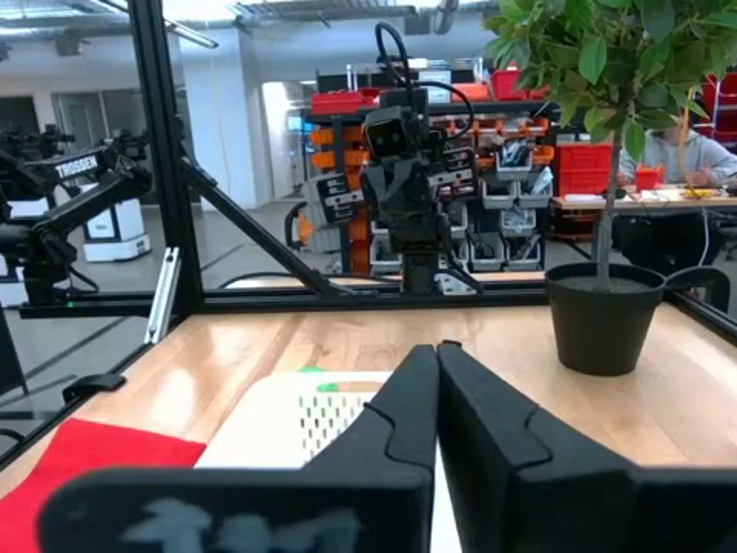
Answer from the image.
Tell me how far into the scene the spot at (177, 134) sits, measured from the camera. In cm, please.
70.0 cm
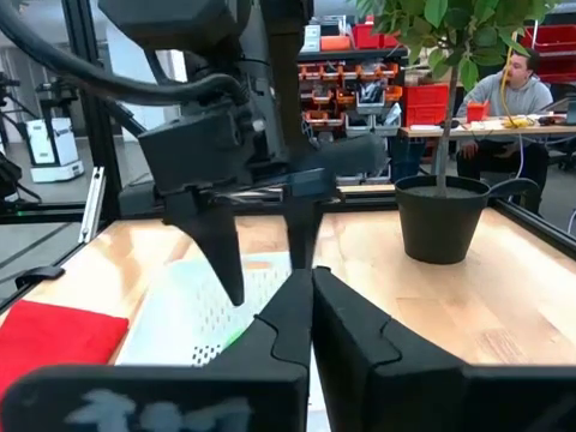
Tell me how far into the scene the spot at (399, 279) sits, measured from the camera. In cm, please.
49.2 cm
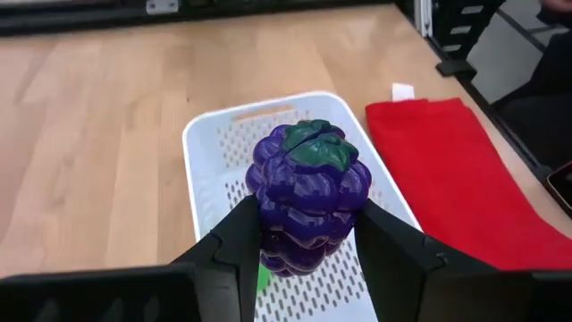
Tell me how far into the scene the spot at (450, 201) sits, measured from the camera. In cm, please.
28.0 cm
